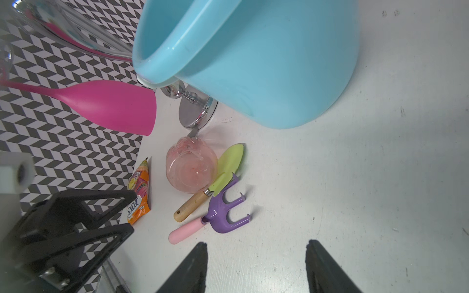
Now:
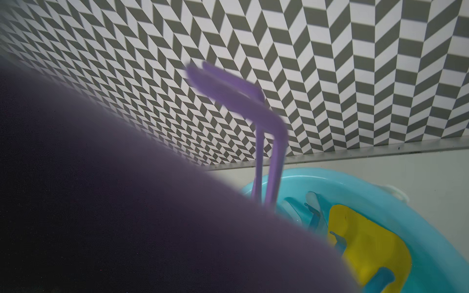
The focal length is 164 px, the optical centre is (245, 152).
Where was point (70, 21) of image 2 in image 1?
out of view
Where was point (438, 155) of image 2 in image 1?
out of view
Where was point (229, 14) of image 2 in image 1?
out of view
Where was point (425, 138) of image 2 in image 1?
out of view
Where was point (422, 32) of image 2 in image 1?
out of view
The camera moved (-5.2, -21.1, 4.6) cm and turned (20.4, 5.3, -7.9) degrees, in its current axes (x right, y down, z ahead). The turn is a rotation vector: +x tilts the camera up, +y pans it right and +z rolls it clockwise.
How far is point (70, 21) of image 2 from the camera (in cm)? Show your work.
Match in image 1: out of view, so can't triangulate
Depth ≈ 30.4 cm
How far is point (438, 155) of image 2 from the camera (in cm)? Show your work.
Match in image 1: out of view, so can't triangulate
Depth ≈ 27.3 cm
